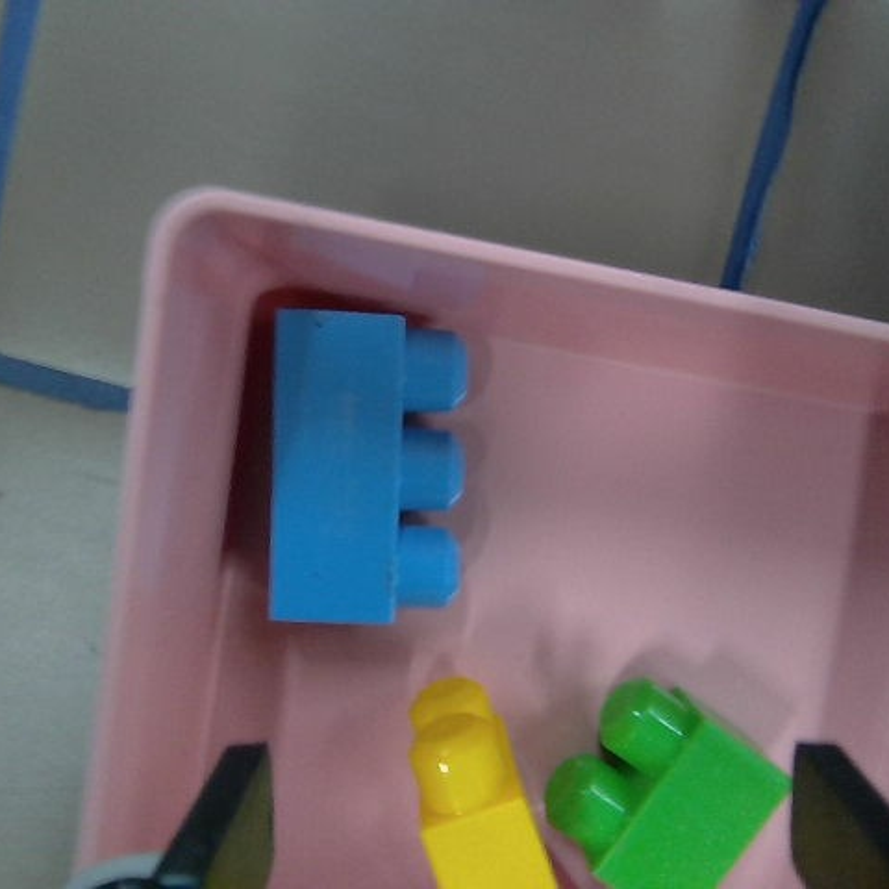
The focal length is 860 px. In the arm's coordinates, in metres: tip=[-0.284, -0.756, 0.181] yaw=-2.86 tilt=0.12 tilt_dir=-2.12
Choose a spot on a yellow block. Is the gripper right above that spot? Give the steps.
Yellow block: at (480, 838)
Going straight down, the gripper lands at: (465, 581)
Error right in the image ≈ -0.002 m
Error up in the image ≈ -0.065 m
Image right, in the arm's axes = (cos(yaw), sin(yaw)) = (cos(-2.86), sin(-2.86)) = (-0.961, -0.278)
Image up, in the arm's axes = (-sin(yaw), cos(yaw)) = (0.278, -0.961)
Move = error right * image right + error up * image up = -0.002 * (-0.961, -0.278) + (-0.065) * (0.278, -0.961) = (-0.016, 0.063) m
Goal = tip + move = (-0.284, -0.756) + (-0.016, 0.063) = (-0.300, -0.693) m
Distance to move = sqrt((-0.016)^2 + 0.063^2) = 0.065 m
Lined up (within 0.02 m)? 0.065 >= 0.02, so no
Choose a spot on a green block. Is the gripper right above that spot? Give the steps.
Green block: at (662, 813)
Going straight down, the gripper lands at: (465, 581)
Error right in the image ≈ 0.068 m
Error up in the image ≈ -0.082 m
Image right, in the arm's axes = (cos(yaw), sin(yaw)) = (cos(-2.86), sin(-2.86)) = (-0.961, -0.278)
Image up, in the arm's axes = (-sin(yaw), cos(yaw)) = (0.278, -0.961)
Move = error right * image right + error up * image up = 0.068 * (-0.961, -0.278) + (-0.082) * (0.278, -0.961) = (-0.088, 0.060) m
Goal = tip + move = (-0.284, -0.756) + (-0.088, 0.060) = (-0.372, -0.696) m
Distance to move = sqrt((-0.088)^2 + 0.060^2) = 0.107 m
Lined up (within 0.02 m)? 0.107 >= 0.02, so no
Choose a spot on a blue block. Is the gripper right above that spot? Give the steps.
Blue block: at (352, 371)
Going straight down, the gripper lands at: (465, 581)
Error right in the image ≈ -0.038 m
Error up in the image ≈ 0.080 m
Image right, in the arm's axes = (cos(yaw), sin(yaw)) = (cos(-2.86), sin(-2.86)) = (-0.961, -0.278)
Image up, in the arm's axes = (-sin(yaw), cos(yaw)) = (0.278, -0.961)
Move = error right * image right + error up * image up = -0.038 * (-0.961, -0.278) + 0.080 * (0.278, -0.961) = (0.059, -0.066) m
Goal = tip + move = (-0.284, -0.756) + (0.059, -0.066) = (-0.225, -0.822) m
Distance to move = sqrt(0.059^2 + (-0.066)^2) = 0.089 m
Lined up (within 0.02 m)? 0.089 >= 0.02, so no
